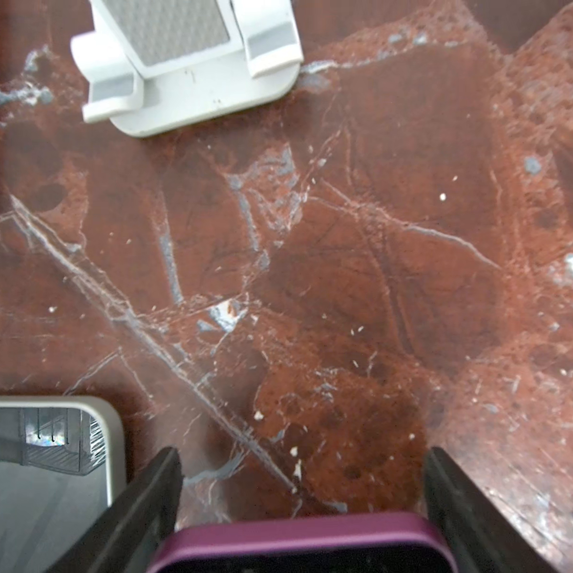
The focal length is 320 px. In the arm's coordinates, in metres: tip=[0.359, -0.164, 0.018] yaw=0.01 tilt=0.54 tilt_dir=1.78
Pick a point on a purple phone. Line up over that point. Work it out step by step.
Purple phone: at (303, 543)
Spot straight below the gripper: (302, 471)
Gap right in the picture: about 0.003 m
Gap up in the picture: about -0.003 m
Picture right, in the arm's axes = (cos(yaw), sin(yaw)) = (cos(0.01), sin(0.01)) = (1.000, 0.010)
Picture up, in the arm's axes = (-sin(yaw), cos(yaw)) = (-0.010, 1.000)
Move = gap right * picture right + gap up * picture up = 0.003 * (1.000, 0.010) + (-0.003) * (-0.010, 1.000) = (0.003, -0.003) m
New position = tip + move = (0.359, -0.164) + (0.003, -0.003) = (0.362, -0.167) m
Length of the move = sqrt(0.003^2 + (-0.003)^2) = 0.004 m
Lined up before the move (within 0.02 m)? 0.004 < 0.02, so yes
